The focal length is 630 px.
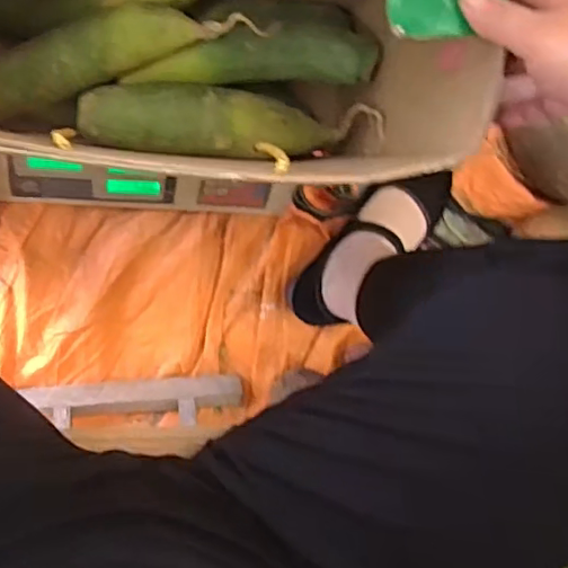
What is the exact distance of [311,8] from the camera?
1.800 ft

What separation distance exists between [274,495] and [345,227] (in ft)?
1.119

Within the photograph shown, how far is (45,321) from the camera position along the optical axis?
2.228 ft

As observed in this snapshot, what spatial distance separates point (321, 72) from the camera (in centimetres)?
50.9

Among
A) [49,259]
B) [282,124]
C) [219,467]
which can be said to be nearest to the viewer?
[219,467]

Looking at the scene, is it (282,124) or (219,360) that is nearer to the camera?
(282,124)

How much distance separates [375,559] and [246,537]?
7.7 cm

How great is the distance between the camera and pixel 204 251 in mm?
716

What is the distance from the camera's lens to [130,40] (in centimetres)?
44.2

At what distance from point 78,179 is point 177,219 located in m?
0.124

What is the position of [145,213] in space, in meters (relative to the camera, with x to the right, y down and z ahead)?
(-0.159, -0.082, 0.686)

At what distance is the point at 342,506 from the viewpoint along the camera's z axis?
1.360 feet

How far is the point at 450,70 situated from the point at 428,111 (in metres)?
0.034

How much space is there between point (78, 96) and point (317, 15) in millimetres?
230

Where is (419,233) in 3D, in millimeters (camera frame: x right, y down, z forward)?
(140, -62, 733)

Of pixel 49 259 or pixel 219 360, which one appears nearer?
pixel 49 259

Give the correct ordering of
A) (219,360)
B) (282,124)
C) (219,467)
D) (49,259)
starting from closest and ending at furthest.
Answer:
1. (219,467)
2. (282,124)
3. (49,259)
4. (219,360)

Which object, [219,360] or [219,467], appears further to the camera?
[219,360]

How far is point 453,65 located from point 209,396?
46.1 cm

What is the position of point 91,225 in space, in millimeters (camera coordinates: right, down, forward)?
(-221, -67, 680)

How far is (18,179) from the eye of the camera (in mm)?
616

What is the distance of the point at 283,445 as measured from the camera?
0.438 metres

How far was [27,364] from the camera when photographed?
0.684m
